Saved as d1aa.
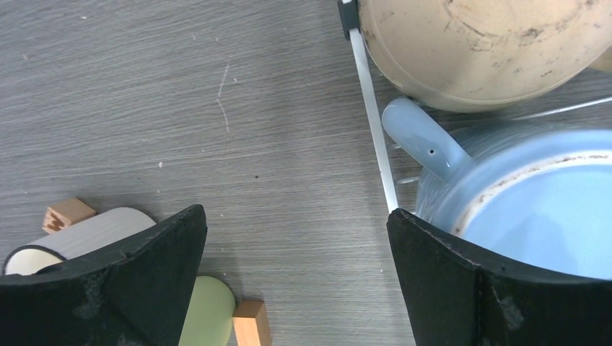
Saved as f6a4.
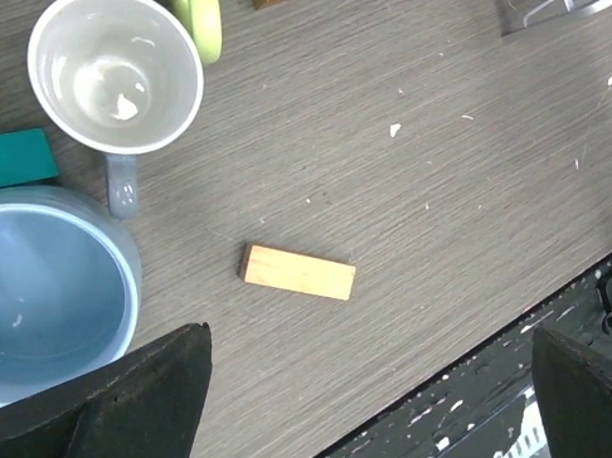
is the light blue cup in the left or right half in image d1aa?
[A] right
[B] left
A
